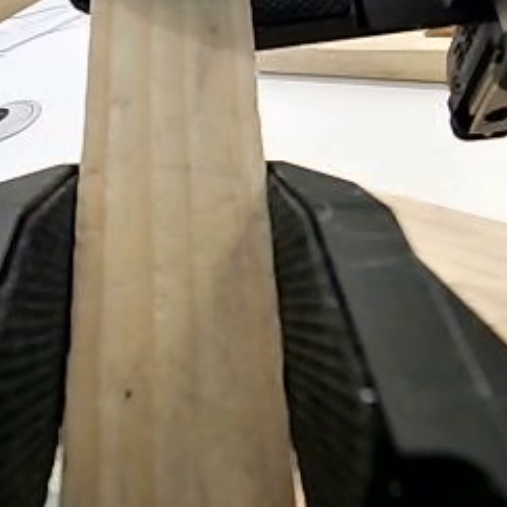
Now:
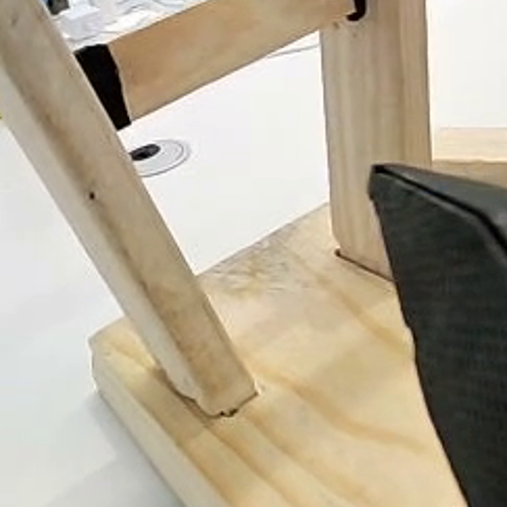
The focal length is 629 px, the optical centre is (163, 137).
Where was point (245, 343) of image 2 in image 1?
hidden
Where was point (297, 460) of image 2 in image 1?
hidden
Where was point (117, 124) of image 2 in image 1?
out of view
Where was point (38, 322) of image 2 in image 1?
out of view
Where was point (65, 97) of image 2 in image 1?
out of view
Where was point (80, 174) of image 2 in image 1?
out of view
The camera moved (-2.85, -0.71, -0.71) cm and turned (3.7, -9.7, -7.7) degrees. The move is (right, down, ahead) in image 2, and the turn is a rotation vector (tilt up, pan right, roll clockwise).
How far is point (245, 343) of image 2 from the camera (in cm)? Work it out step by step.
Match in image 1: hidden, so can't triangulate
Depth ≈ 22.1 cm
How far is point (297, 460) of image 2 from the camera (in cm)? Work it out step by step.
Match in image 1: hidden, so can't triangulate
Depth ≈ 17.3 cm
